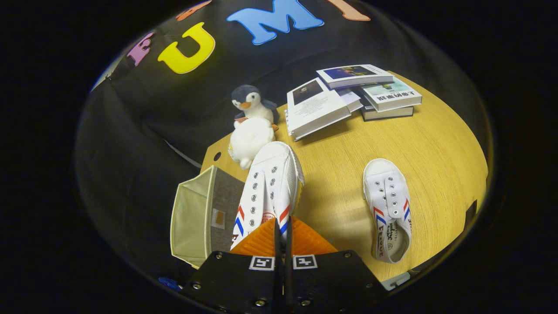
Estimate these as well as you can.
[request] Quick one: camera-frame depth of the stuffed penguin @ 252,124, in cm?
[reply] 41.8 cm
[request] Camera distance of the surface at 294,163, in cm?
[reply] 16.4 cm
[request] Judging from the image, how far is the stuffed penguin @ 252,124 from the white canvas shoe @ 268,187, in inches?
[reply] 12.5 in
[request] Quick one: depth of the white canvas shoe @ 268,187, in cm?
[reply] 15.8 cm
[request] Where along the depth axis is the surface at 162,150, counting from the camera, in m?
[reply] 0.719 m
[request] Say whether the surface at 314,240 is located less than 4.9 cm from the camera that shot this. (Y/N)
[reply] N
